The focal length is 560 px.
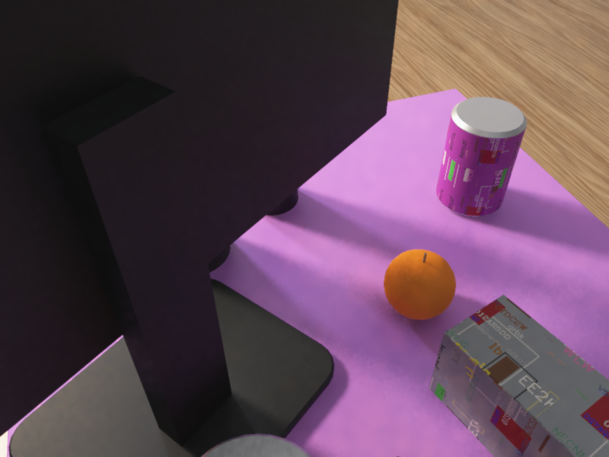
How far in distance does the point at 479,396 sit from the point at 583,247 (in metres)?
0.259

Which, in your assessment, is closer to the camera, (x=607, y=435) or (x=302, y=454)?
(x=302, y=454)

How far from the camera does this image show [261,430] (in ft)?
1.385

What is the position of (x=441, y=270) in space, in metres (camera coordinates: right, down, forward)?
(0.118, 0.036, 0.479)

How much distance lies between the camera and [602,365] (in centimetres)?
47.3

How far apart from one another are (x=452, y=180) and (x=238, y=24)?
0.344 m

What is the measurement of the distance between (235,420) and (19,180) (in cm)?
26.1

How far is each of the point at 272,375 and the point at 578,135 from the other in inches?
70.20

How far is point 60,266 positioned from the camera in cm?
28.2

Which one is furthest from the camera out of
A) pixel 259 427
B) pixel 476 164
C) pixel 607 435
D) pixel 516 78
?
pixel 516 78

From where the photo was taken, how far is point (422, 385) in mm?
460

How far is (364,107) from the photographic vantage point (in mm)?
483

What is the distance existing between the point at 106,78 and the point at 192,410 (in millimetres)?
248

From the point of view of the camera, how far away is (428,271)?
0.475 meters

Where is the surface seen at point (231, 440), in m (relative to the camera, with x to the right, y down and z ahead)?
(-0.038, 0.108, 0.284)

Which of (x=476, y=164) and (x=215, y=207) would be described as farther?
(x=476, y=164)

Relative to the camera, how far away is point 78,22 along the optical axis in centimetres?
23.4

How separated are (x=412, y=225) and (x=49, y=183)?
0.417 meters

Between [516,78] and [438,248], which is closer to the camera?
[438,248]

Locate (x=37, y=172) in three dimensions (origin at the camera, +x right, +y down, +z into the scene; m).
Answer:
(-0.119, -0.025, 0.248)

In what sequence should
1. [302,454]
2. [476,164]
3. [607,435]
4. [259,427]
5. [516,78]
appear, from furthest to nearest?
[516,78]
[476,164]
[259,427]
[607,435]
[302,454]

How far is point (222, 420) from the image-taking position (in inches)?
16.87

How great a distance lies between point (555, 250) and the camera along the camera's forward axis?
0.572m
